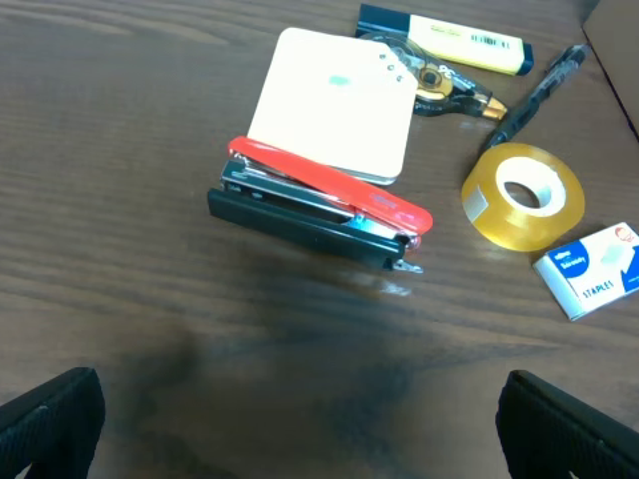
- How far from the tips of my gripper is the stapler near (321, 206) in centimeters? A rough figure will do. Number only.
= 11
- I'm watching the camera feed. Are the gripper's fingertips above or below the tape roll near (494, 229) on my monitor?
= below
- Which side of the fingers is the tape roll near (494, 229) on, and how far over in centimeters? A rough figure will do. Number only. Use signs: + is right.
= +10
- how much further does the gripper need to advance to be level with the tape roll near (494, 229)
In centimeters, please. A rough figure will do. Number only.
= 12
